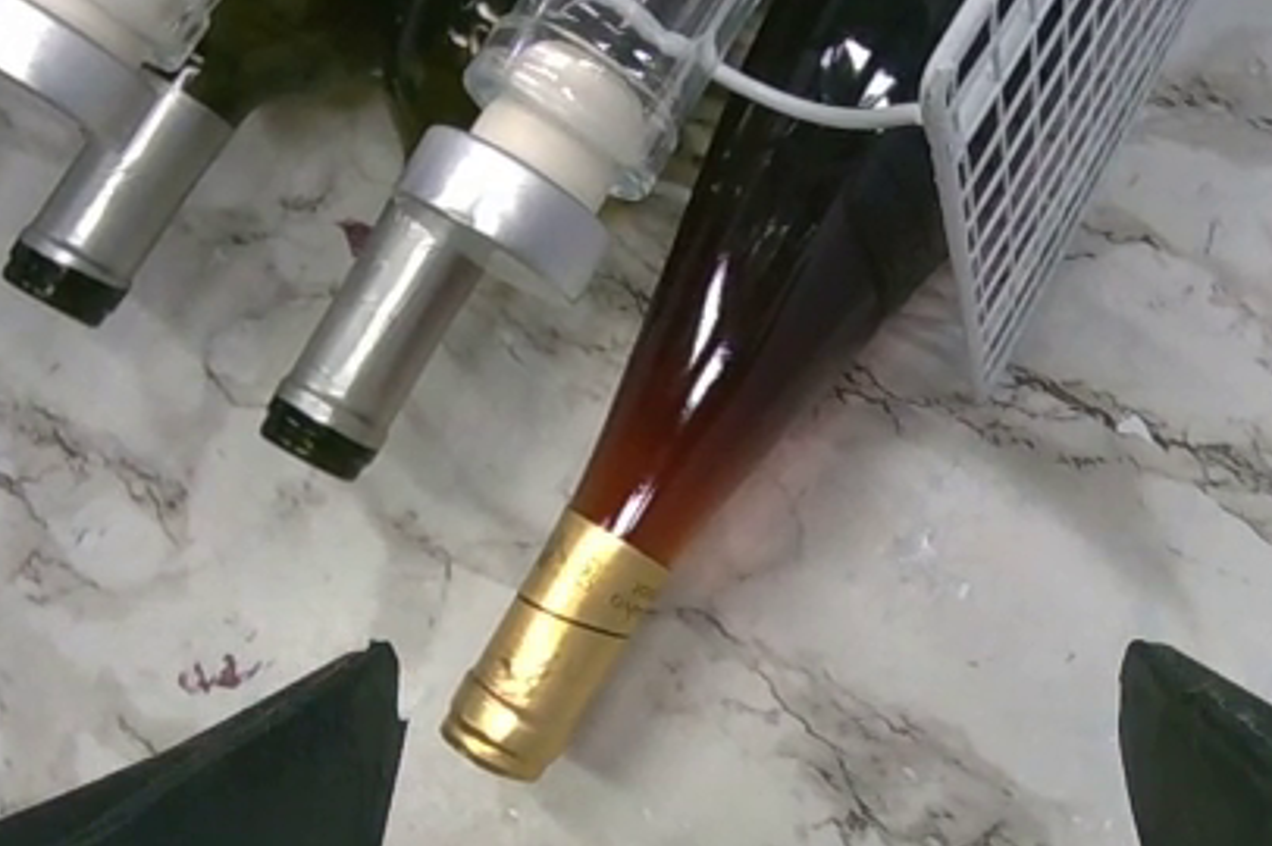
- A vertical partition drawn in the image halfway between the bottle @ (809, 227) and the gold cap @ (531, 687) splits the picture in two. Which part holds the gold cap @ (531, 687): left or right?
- left
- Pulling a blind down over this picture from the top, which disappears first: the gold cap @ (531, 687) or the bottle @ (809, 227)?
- the bottle
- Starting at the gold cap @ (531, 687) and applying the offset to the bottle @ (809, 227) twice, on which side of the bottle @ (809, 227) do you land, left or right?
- right
